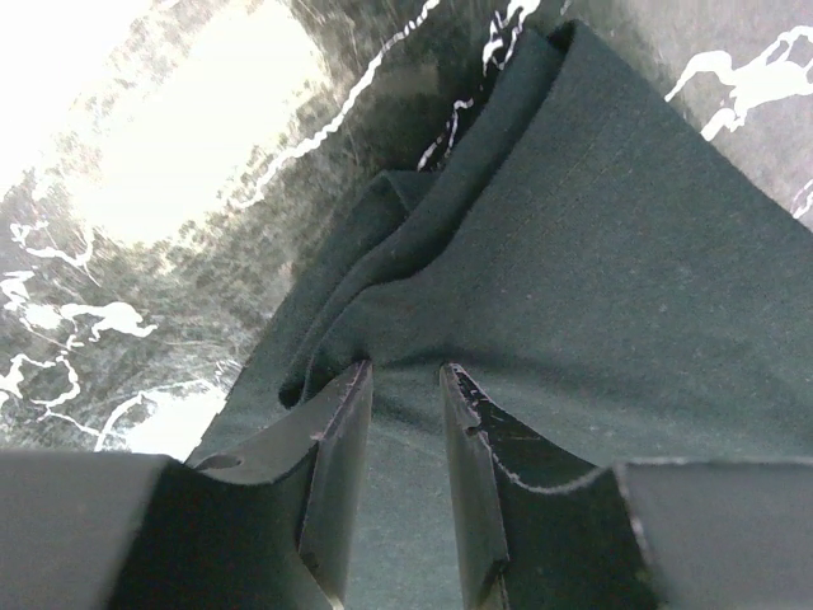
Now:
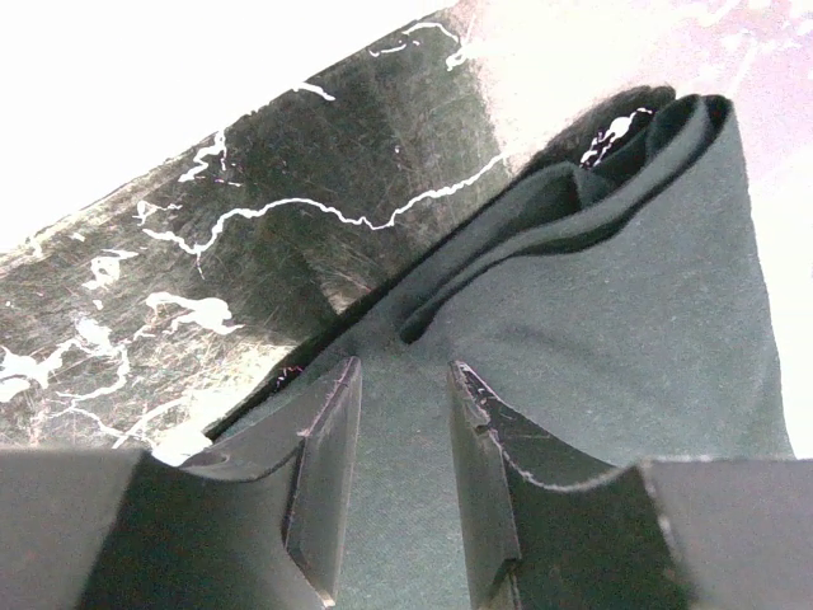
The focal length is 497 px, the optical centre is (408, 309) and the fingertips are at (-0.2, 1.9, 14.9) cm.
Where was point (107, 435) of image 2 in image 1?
[88, 434]
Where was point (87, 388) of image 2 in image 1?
[51, 395]
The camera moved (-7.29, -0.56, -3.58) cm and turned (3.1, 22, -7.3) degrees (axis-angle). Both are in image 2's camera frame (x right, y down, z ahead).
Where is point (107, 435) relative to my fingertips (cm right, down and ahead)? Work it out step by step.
Match in image 1: (88, 434)
Lens distortion: small
With the camera's turn undone = (88, 434) rotated by (-3.1, -22, 7.3) degrees = (-334, 451)
Parallax in x = -334 - 107 = -441 px
Pixels from centre = -334 - 408 = -742 px
Depth = (focal length × move right - pixels from centre × move ahead) / parallax = (497 × (-7.29) - (-742) × (-3.58)) / (-441) = (-3623.13 - 2656.36) / (-441) = -6279.49 / (-441) = 14.2 cm
Right of the camera = (x - centre x) × depth / focal length = (107 - 408) × 14.2 / 497 = -8.6 cm
Down from the camera = (y - centre y) × depth / focal length = (435 - 309) × 14.2 / 497 = 3.6 cm
Offset = (right, down, depth) - fingertips = (-8.6, 3.6, 14.2) - (-0.2, 1.9, 14.9) = (-8.4, 1.7, -0.7) cm
Would closing now pinch that exact spot? no
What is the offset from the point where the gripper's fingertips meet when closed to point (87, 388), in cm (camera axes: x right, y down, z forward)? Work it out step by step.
Match in image 1: (51, 395)
Lens distortion: small
With the camera's turn undone = (51, 395) rotated by (-3.1, -22, 7.3) degrees = (-404, 389)
Parallax in x = -404 - 87 = -491 px
Pixels from centre = -404 - 408 = -812 px
Depth = (focal length × move right - pixels from centre × move ahead) / parallax = (497 × (-7.29) - (-812) × (-3.58)) / (-491) = (-3623.13 - 2906.96) / (-491) = -6530.09 / (-491) = 13.3 cm
Right of the camera = (x - centre x) × depth / focal length = (87 - 408) × 13.3 / 497 = -8.6 cm
Down from the camera = (y - centre y) × depth / focal length = (388 - 309) × 13.3 / 497 = 2.1 cm
Offset = (right, down, depth) - fingertips = (-8.6, 2.1, 13.3) - (-0.2, 1.9, 14.9) = (-8.4, 0.2, -1.6) cm
Would closing now pinch that exact spot? no
